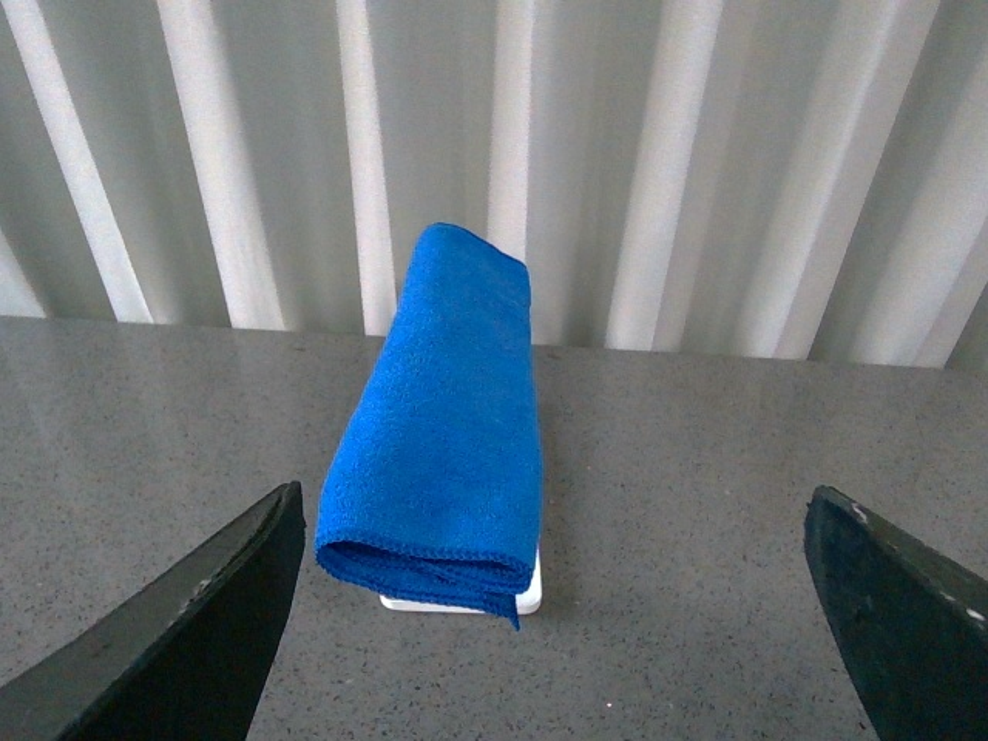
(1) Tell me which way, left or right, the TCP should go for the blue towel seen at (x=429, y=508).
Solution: left
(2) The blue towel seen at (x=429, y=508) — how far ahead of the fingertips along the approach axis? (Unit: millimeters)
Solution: 143
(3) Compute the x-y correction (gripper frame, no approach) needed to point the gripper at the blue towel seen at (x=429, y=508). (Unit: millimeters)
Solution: left: 38, then down: 128
